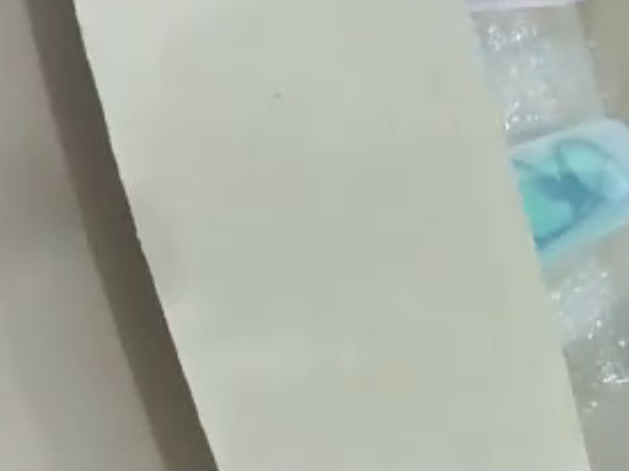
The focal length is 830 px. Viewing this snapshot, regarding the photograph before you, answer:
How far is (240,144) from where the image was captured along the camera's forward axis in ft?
0.855

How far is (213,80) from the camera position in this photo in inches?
10.20

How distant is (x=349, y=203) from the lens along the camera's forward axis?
0.881 feet

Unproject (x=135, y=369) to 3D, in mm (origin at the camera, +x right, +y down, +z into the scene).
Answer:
(-65, 47, 291)

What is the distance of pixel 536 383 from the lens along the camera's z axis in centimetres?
28.4

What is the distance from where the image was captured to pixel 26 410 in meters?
0.263

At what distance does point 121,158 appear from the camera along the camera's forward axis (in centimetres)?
25.2

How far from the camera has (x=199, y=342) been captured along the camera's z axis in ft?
0.841

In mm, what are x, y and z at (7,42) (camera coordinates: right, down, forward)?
(-110, -69, 277)

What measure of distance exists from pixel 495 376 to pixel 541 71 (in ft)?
0.773

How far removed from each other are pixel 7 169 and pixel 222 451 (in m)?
0.120

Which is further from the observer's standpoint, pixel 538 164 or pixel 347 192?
pixel 538 164

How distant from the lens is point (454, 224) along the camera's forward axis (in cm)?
27.7

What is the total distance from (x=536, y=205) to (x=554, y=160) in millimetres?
37

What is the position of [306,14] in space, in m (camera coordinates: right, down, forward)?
(-0.004, -0.073, 0.266)

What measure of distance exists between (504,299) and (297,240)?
76 millimetres

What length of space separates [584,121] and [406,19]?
9.48 inches

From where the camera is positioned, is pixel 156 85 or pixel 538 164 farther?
pixel 538 164

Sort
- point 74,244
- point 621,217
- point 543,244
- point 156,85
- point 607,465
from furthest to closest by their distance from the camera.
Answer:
point 621,217
point 543,244
point 607,465
point 74,244
point 156,85

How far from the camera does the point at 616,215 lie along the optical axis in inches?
16.86

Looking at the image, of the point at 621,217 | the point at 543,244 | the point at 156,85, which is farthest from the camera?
the point at 621,217

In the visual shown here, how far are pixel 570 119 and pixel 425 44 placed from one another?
0.222 metres

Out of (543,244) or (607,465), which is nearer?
(607,465)
